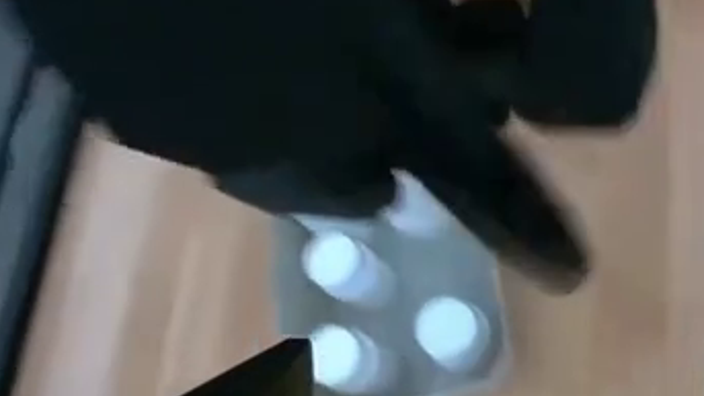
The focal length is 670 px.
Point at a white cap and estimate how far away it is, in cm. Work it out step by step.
Location: (452, 333)
Edges: (417, 316), (484, 350)
Size in the image = √((484 − 417)² + (350 − 316)²) = 75 px
Actual size ≈ 4.4 cm
Depth = focal length × actual size ÷ size in the image = 670 × 4.4 ÷ 75 = 39.3 cm
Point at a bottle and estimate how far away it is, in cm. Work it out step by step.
Location: (352, 364)
Edges: (353, 331), (353, 394)
Size in the image = 394 − 331 = 63 px
Actual size ≈ 3.9 cm
Depth = focal length × actual size ÷ size in the image = 670 × 3.9 ÷ 63 = 41.5 cm
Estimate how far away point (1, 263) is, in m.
1.754
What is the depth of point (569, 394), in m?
0.419
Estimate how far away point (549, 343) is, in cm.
43.2
